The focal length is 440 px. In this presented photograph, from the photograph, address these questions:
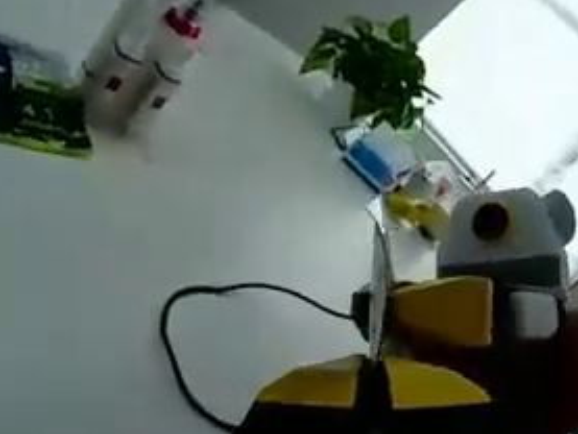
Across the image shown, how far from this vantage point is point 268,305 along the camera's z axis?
420mm

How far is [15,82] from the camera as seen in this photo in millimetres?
335

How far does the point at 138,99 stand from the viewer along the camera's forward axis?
411mm

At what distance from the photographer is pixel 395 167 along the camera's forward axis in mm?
1038

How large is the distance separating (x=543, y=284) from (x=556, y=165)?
7.951 ft

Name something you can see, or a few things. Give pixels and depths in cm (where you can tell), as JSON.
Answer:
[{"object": "green packet", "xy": [28, 97], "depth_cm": 34.0}, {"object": "black cable", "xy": [205, 291]}, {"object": "potted plant", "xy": [370, 69], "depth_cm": 114.3}]

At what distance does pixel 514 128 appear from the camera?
2.281 metres

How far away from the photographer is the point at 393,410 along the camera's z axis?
0.084 metres

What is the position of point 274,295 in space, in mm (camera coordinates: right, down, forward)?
(-16, 79, 440)

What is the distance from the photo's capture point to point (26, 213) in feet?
0.888

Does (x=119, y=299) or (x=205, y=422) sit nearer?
(x=205, y=422)

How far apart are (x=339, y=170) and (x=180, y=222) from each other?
599 mm

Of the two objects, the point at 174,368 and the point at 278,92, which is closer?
the point at 174,368

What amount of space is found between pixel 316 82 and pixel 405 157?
66.3 cm

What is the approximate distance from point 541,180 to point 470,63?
831 millimetres

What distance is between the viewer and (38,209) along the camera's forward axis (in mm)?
283

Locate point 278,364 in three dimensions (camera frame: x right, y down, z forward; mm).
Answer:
(-12, 127, 367)

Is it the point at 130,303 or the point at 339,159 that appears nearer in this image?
the point at 130,303
